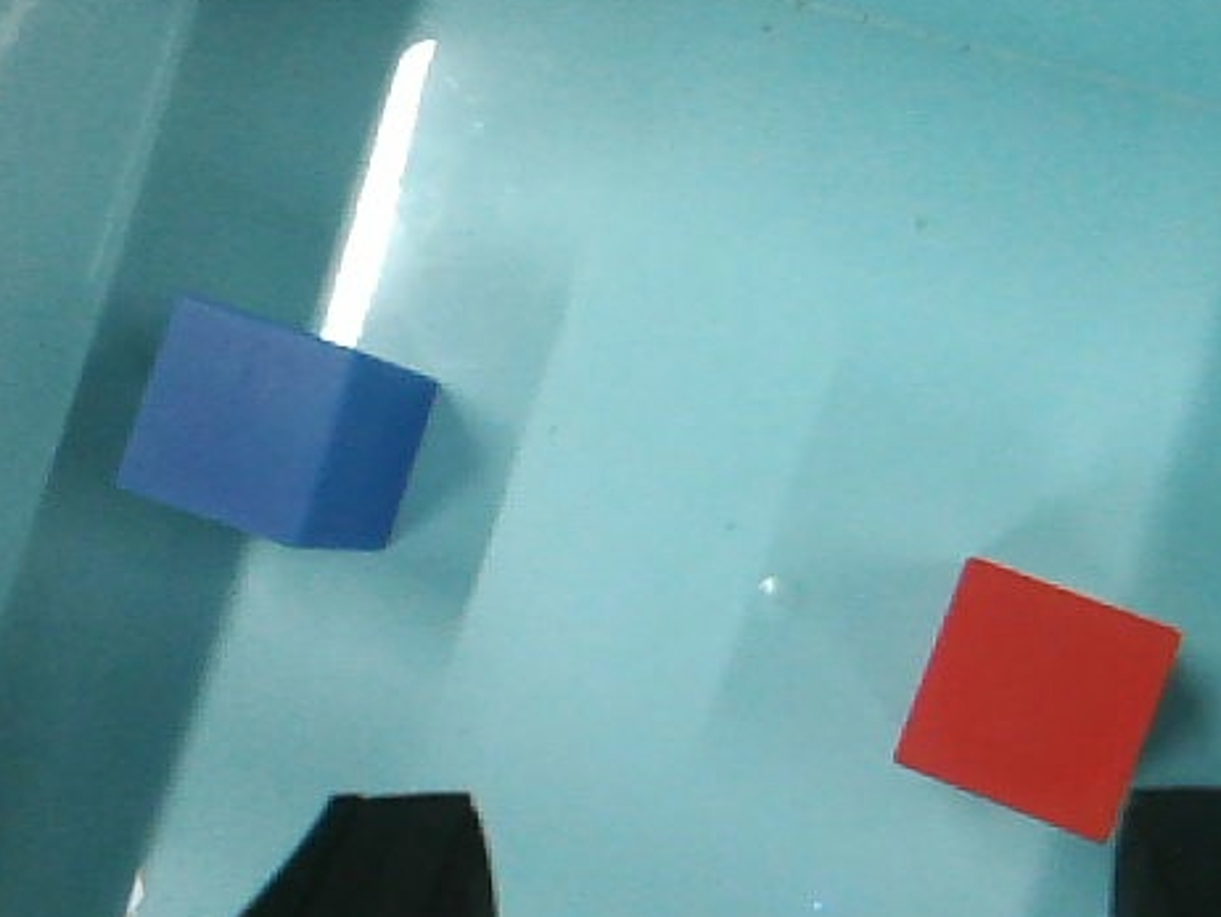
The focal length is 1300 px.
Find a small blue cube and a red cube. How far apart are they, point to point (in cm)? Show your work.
Small blue cube: pixel (278, 434), depth ≈ 22.5 cm
Red cube: pixel (1047, 677), depth ≈ 21.0 cm
Difference in the image plane ≈ 13.5 cm
Depth difference = 22.5 − 21.0 = 1.5 cm
Distance = √(difference in the image plane² + depth difference²) = √(13.5² + 1.5²) = 13.6 cm
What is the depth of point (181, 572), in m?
0.262
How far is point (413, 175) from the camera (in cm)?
26.3
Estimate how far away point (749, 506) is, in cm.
25.2
